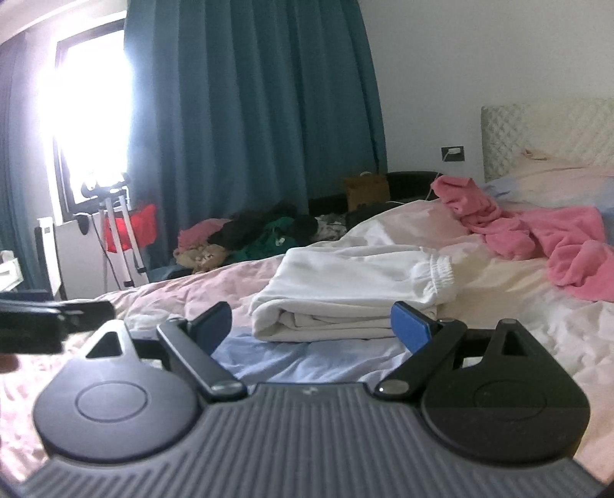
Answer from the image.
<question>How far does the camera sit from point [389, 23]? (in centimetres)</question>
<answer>155</answer>
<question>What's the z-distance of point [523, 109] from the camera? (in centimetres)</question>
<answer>97</answer>
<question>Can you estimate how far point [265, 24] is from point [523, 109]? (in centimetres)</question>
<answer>172</answer>
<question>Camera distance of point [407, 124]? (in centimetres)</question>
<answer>176</answer>
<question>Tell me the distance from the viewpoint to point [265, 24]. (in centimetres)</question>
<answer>155</answer>
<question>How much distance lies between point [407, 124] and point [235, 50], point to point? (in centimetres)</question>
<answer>129</answer>
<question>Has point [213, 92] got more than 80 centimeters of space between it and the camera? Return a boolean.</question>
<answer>True</answer>
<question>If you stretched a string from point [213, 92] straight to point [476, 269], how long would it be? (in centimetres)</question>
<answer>176</answer>
